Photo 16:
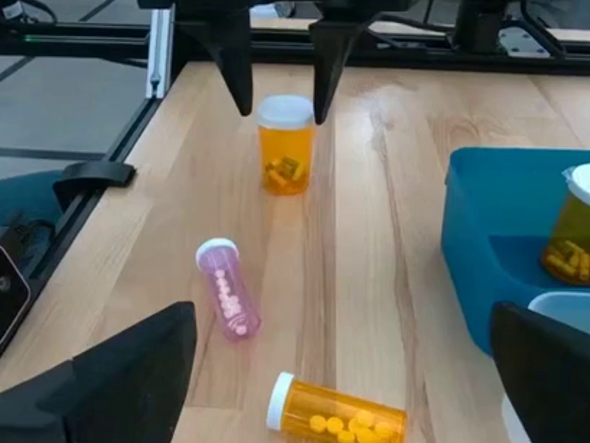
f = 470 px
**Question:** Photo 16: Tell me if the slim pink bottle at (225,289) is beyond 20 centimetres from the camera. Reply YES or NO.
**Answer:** YES

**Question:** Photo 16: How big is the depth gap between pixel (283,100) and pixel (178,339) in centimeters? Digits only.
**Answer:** 26.5

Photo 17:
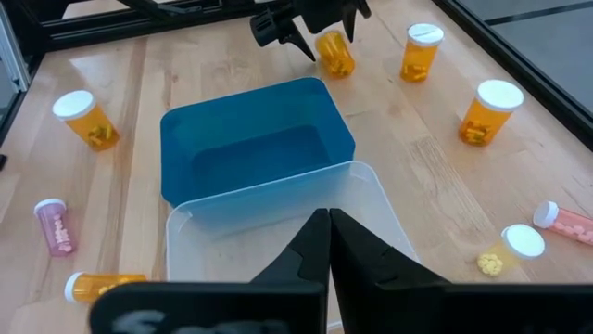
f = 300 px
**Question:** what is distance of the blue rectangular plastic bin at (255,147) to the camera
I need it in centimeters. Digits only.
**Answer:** 37.8

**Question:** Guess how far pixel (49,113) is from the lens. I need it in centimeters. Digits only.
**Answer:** 44.3

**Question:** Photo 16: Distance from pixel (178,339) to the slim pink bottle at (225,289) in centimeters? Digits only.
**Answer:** 18.3

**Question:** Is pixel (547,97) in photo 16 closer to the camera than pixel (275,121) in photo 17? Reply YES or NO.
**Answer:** NO

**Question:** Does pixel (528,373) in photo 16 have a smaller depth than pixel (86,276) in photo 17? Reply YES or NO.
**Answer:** YES

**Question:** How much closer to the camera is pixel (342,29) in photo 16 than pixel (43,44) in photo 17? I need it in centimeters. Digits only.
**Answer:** 25.6

